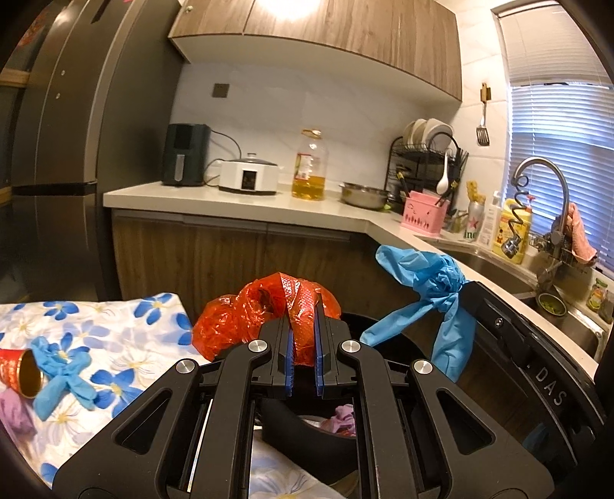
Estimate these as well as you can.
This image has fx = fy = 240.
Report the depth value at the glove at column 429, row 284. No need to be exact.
13 centimetres
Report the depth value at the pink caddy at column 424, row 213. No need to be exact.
73 centimetres
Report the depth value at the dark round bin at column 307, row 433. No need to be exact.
16 centimetres
